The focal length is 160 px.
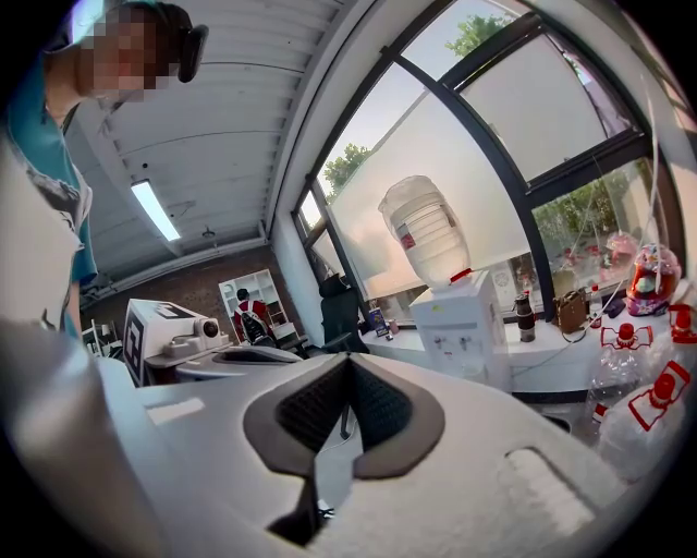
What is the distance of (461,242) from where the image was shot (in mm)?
546

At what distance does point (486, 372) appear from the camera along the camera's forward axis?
46.8cm

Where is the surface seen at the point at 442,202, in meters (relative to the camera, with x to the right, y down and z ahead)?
(0.368, -0.288, 0.563)

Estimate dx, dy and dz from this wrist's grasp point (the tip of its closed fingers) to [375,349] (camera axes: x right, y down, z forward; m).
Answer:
(0.267, 0.669, 1.418)

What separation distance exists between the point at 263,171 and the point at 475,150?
2.39 meters

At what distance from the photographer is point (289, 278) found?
3150 mm

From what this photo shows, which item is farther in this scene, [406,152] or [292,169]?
[292,169]

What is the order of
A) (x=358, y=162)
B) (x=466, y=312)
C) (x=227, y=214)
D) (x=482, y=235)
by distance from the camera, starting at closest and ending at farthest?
1. (x=466, y=312)
2. (x=482, y=235)
3. (x=358, y=162)
4. (x=227, y=214)

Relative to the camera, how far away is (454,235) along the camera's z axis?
544 mm

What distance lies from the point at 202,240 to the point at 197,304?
4.074 feet

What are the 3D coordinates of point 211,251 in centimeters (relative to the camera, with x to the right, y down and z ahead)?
(-261.1, -46.7, 260.4)

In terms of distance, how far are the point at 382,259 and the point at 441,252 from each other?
1.04 m

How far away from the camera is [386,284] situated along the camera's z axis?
1.67 m

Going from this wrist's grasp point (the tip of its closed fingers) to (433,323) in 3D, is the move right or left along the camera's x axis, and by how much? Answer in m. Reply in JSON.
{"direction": "right", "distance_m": 0.350}

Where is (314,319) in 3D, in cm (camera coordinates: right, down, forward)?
(-60.0, 77.1, 278.7)

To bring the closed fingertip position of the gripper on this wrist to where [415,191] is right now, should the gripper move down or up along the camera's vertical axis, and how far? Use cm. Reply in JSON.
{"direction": "up", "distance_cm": 37.6}

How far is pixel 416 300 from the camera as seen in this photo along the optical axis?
27.90 inches

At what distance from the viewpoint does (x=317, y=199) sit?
6.652 feet

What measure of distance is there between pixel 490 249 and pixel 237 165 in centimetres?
267.2

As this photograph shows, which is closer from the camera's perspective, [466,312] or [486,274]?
[466,312]

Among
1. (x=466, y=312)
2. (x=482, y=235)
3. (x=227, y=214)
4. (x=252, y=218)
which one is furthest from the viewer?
(x=252, y=218)

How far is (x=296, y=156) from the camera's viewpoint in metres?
1.65

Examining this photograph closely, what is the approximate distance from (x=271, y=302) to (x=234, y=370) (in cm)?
336.0

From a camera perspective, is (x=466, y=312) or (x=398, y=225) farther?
(x=398, y=225)

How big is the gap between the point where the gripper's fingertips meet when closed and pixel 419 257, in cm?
59.6

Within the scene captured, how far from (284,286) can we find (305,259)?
3.181ft

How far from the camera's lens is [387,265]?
5.176 feet
